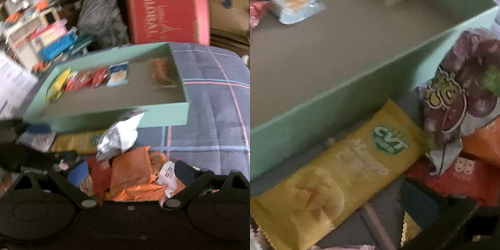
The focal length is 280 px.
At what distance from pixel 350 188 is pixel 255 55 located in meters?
0.15

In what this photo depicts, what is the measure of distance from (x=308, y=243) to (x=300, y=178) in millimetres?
44

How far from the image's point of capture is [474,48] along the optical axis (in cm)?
18.7

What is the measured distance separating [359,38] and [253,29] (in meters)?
0.11

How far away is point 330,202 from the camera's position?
6.83 inches

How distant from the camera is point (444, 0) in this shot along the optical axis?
28.8 centimetres

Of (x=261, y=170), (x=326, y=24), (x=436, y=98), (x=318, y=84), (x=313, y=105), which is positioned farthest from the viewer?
(x=326, y=24)

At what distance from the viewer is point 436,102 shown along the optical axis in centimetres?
20.7

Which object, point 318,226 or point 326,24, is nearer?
point 318,226

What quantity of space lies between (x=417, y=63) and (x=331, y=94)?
7.9 centimetres

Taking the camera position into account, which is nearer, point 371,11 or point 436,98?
point 436,98

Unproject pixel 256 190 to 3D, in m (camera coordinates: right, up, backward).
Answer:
(-0.082, -0.047, -0.183)

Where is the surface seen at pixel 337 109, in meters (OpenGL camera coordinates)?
(-0.025, 0.010, -0.185)

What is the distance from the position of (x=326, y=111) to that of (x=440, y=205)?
9.9 centimetres

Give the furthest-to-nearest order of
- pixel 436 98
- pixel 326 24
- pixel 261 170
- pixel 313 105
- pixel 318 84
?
pixel 326 24 → pixel 318 84 → pixel 436 98 → pixel 261 170 → pixel 313 105

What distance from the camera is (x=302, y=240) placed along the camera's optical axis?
0.16 meters

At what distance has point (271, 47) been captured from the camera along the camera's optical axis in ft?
0.81

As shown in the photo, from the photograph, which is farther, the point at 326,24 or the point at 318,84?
the point at 326,24

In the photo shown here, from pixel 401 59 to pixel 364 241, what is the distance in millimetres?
125

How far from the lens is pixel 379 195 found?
196 mm

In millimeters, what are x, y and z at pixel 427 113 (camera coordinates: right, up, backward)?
(40, 9, -210)

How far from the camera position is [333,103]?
0.576 feet

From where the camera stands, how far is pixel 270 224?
164 mm
